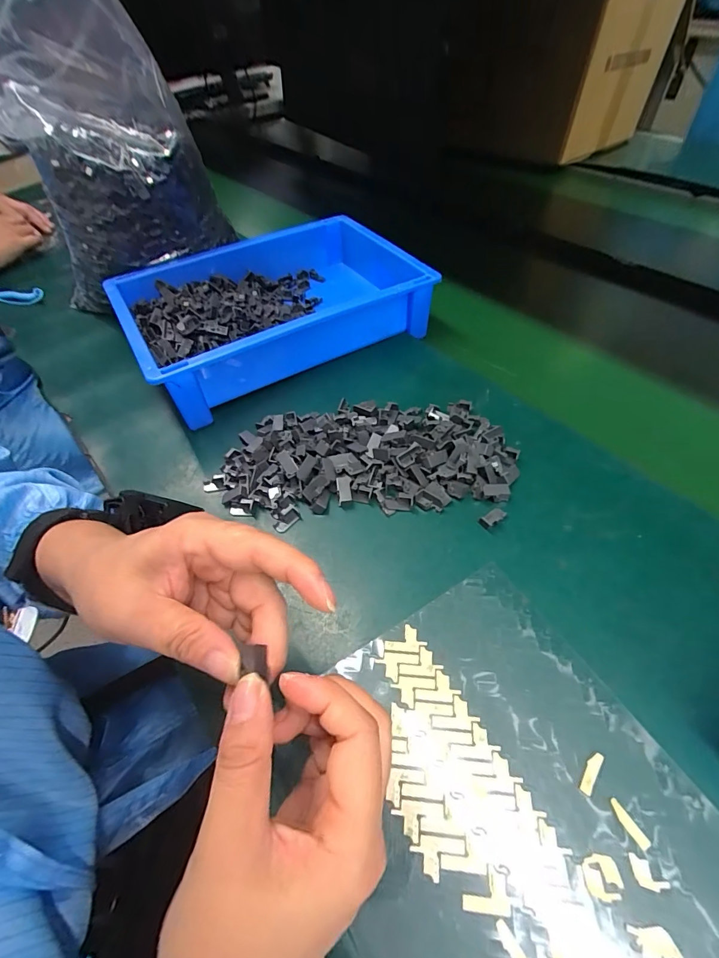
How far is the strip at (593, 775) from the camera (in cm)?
22.2
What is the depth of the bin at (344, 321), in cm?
47.1
